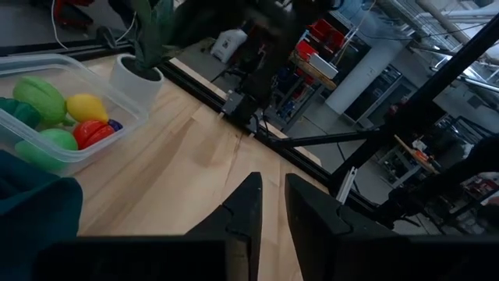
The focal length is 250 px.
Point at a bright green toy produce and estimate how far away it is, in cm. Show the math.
Position in the image: (35, 92)
Endpoints: (38, 111), (56, 90)
Size in pixels = √((56 - 38)² + (111 - 90)²) = 28 px
Real size ≈ 3.9 cm
Distance = focal length · real size / size in pixels = 250 · 3.9 / 28 = 34.8 cm
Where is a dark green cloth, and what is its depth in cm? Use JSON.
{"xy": [40, 196], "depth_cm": 23.6}
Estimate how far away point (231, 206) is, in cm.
7.4
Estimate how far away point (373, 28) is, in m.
5.02
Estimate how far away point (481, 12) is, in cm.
372.1
